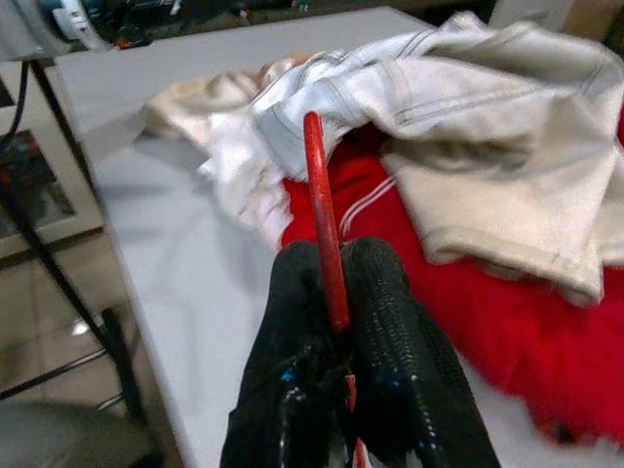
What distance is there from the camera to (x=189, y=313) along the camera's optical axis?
25.3 centimetres

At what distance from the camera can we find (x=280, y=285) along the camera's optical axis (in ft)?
0.245

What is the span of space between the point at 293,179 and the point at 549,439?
225 mm

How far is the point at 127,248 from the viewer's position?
0.288 m

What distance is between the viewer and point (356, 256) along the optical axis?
76 millimetres

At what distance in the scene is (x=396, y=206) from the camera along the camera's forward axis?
0.246 meters

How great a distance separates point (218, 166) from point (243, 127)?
4.3 cm

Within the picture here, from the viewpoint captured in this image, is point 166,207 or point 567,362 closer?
point 567,362

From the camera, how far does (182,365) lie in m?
0.227

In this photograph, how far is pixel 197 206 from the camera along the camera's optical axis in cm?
32.6

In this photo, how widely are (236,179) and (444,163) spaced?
0.509ft

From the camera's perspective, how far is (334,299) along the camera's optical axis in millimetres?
67

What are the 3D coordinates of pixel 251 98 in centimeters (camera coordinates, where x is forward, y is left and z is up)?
(36.9, 5.9, 12.1)

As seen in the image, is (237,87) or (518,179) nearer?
(518,179)

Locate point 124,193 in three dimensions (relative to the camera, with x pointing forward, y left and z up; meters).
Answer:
(0.330, 0.159, 0.029)

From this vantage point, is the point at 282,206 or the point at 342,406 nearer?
the point at 342,406

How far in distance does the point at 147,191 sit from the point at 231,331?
6.21 inches
